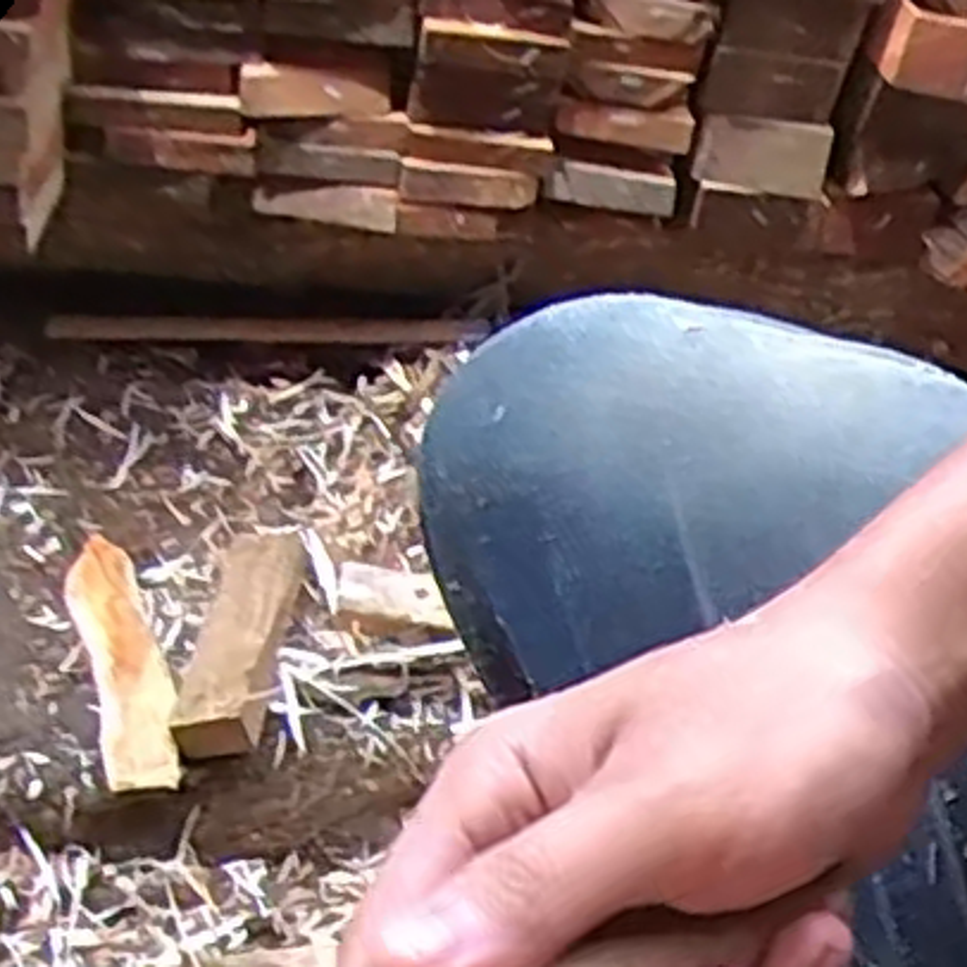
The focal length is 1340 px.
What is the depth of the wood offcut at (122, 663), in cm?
103.7
